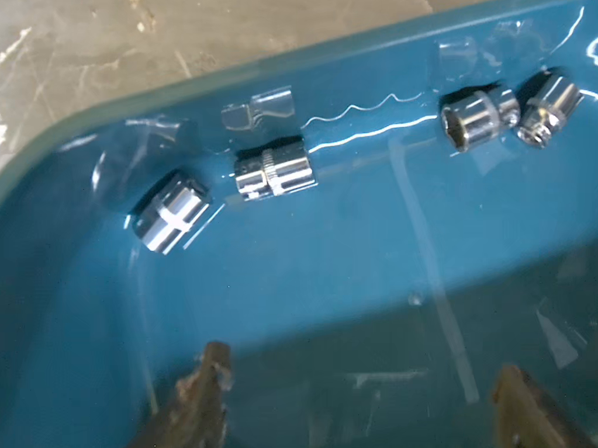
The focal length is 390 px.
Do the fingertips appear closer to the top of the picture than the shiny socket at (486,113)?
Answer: no
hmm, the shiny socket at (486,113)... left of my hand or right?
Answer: right
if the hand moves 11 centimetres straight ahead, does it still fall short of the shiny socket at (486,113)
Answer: no
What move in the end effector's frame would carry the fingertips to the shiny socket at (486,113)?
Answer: right 5.4 centimetres, up 3.5 centimetres, forward 8.9 centimetres
